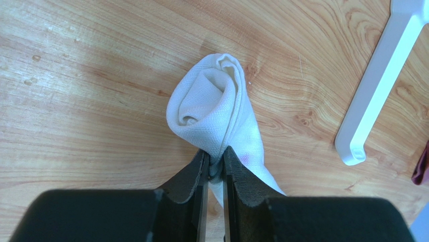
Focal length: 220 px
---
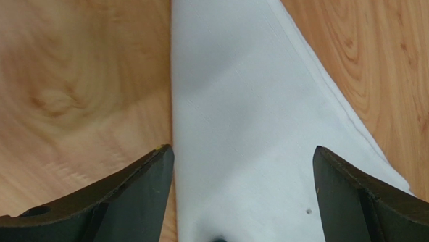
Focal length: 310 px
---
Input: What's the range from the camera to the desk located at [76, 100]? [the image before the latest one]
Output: It's roughly 0.121 m from the lens.
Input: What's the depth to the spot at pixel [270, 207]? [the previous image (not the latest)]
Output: Roughly 0.034 m.
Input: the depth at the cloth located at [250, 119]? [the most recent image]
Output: Around 0.220 m.
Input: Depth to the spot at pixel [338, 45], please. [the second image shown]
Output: Close to 0.241 m.
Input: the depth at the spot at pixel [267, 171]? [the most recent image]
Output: About 0.242 m from the camera.
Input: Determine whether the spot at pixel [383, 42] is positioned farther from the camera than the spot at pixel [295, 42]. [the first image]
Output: yes
